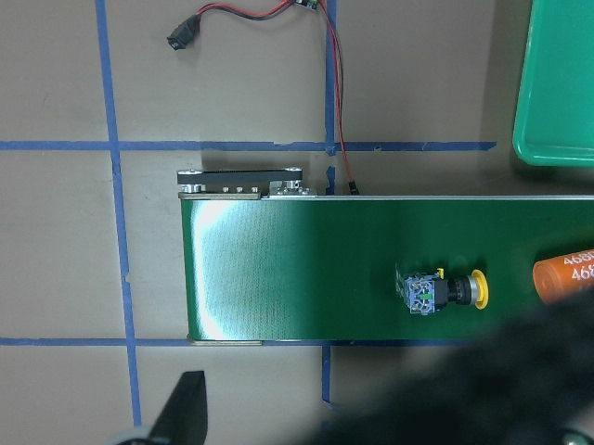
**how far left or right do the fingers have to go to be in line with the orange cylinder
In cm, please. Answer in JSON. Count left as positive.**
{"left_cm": -24.2}

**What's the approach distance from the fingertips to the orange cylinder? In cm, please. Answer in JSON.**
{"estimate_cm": 25.8}

